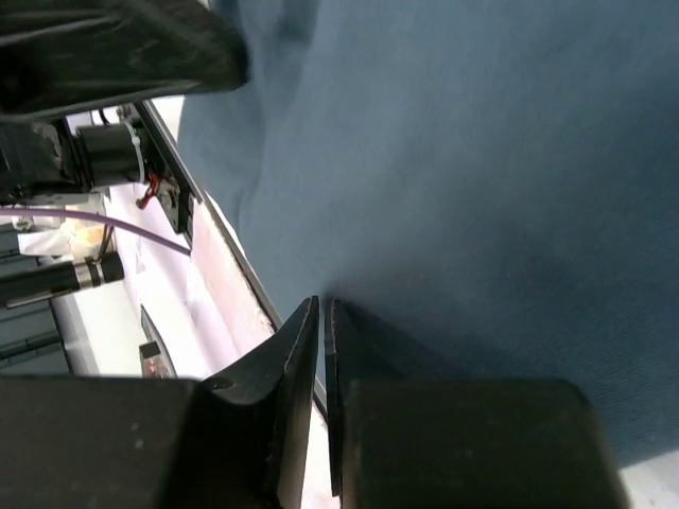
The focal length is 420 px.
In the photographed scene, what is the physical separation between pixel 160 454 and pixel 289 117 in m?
0.150

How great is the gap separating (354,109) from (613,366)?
0.103m

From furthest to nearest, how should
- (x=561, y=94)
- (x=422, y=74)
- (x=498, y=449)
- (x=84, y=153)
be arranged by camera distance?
(x=84, y=153) → (x=422, y=74) → (x=561, y=94) → (x=498, y=449)

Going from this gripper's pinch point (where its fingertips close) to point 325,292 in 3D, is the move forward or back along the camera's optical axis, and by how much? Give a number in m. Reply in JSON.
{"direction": "forward", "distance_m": 0.021}

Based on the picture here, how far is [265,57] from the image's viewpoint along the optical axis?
0.522ft

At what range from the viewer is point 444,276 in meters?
0.127

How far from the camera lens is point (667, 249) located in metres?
0.081

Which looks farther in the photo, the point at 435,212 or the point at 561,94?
the point at 435,212

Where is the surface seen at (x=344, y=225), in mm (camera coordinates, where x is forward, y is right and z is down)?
(154, 2, -13)

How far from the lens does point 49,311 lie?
2.290m

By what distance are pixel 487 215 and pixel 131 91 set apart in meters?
0.119

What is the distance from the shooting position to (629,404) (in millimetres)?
94

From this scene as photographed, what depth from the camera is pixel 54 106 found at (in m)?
0.135

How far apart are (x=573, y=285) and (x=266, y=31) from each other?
0.135 metres

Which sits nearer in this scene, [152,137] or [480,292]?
[480,292]

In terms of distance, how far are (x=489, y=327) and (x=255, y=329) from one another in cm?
23.3

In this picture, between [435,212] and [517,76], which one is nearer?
[517,76]

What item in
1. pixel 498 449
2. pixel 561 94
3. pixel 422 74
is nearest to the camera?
pixel 498 449

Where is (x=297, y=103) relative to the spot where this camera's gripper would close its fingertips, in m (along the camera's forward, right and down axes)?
(0.007, -0.010, -0.076)

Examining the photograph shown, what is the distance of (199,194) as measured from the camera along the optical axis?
13.97 inches

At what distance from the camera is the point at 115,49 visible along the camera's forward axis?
0.125 meters

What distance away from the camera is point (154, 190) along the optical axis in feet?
1.465

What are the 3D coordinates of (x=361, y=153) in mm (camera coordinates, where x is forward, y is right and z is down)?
(139, 7, -36)

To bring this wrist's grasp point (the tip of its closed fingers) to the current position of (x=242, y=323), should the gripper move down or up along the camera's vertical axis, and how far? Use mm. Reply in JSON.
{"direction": "down", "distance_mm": 36}

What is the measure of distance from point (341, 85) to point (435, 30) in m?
0.041

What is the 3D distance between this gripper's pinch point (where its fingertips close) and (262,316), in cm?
16.2

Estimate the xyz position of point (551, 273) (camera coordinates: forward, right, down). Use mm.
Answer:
(101, 52, 3)
